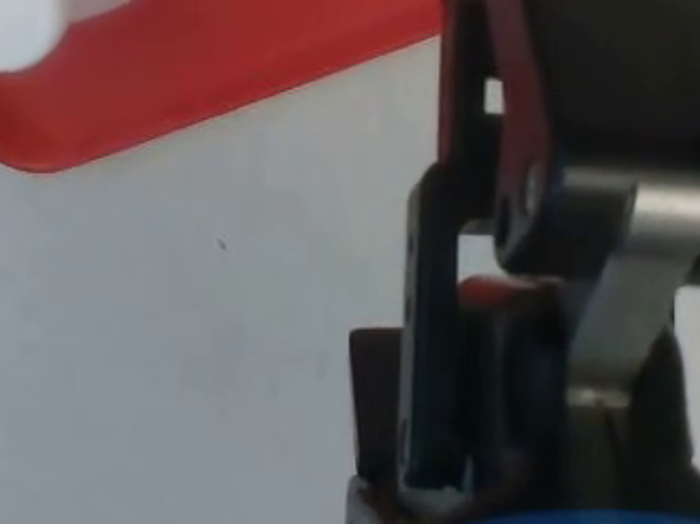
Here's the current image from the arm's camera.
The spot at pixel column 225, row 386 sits 63.8 cm from the camera.
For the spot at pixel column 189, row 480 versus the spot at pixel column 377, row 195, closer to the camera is the spot at pixel column 377, row 195.
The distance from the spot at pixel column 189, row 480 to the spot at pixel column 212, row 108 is 23.2 cm.
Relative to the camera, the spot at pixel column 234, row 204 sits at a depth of 57.6 cm.
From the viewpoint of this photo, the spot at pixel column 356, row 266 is 59.3 cm away.
